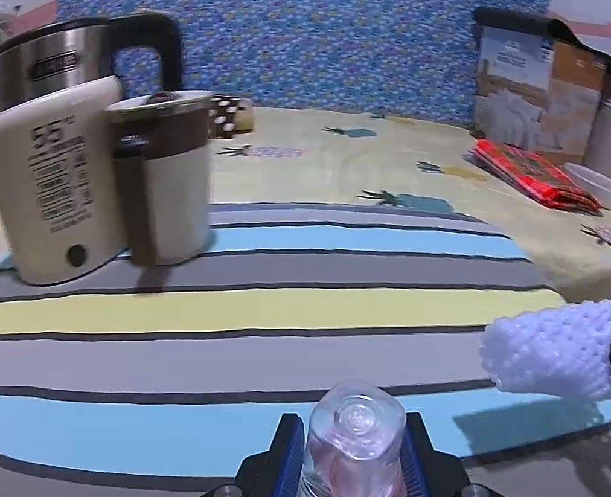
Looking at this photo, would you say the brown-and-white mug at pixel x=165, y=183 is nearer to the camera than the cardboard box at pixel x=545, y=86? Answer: Yes.
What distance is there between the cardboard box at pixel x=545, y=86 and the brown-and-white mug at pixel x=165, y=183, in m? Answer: Best guess: 1.193 m.
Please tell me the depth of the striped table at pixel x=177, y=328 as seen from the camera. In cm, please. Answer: Depth: 23.4 cm.
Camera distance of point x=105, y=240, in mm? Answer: It's 298 mm away.
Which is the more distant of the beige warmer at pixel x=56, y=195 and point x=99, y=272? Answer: My answer is point x=99, y=272.
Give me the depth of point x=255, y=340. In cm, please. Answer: The depth is 22.7 cm.
